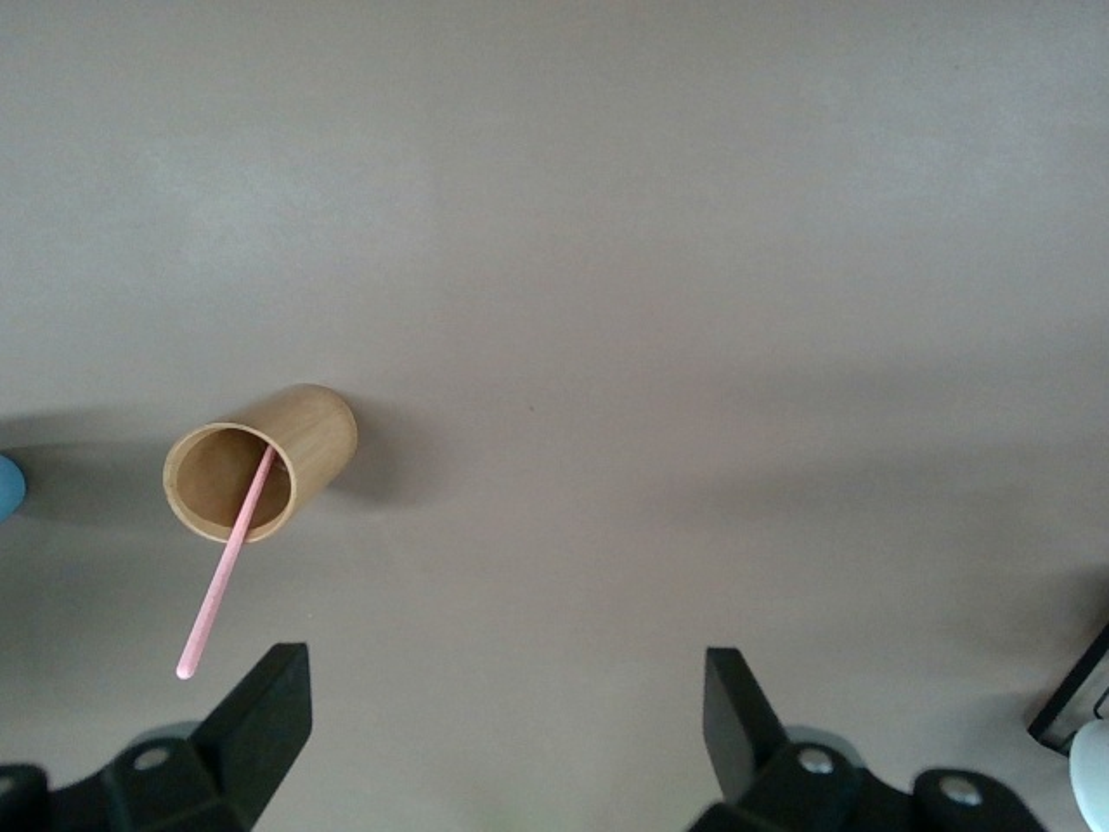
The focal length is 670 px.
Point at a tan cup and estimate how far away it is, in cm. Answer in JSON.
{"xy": [305, 420], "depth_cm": 46.1}
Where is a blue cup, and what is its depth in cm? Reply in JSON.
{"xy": [12, 486], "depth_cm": 52.8}
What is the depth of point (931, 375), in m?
0.513
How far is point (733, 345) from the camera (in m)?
0.509
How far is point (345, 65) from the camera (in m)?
0.467
